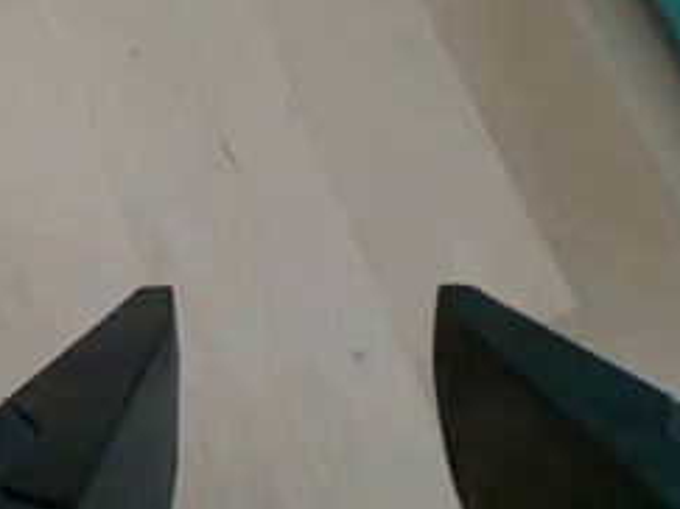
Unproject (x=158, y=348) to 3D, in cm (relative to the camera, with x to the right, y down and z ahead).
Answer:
(-1.8, 0.9, 8.7)

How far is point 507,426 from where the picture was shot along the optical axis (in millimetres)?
88

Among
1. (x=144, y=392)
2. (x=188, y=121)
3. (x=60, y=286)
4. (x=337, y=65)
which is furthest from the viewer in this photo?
(x=337, y=65)

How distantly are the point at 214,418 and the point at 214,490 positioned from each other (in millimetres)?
12

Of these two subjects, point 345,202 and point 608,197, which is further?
point 608,197

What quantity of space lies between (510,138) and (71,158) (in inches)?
4.27

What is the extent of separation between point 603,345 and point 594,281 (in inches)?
0.62

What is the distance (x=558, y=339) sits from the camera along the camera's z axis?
94 millimetres

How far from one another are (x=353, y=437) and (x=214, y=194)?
0.054m

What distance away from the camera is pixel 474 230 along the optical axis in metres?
0.208

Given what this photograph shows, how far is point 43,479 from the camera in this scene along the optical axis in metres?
0.062

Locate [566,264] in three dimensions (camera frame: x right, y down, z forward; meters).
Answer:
(0.050, 0.002, 0.216)

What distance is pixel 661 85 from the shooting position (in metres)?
0.262

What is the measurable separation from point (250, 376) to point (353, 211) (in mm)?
46

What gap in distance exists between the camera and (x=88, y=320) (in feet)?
0.517

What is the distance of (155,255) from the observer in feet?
0.554

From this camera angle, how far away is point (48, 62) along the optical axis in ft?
0.575

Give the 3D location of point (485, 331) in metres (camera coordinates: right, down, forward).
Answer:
(0.014, 0.007, 0.095)

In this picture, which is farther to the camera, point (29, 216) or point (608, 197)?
point (608, 197)

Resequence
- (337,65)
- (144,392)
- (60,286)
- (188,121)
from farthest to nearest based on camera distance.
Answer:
(337,65) → (188,121) → (60,286) → (144,392)

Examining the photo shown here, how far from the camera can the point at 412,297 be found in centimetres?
19.2

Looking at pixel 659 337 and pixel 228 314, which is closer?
pixel 228 314

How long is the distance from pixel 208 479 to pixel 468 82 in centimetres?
12.0
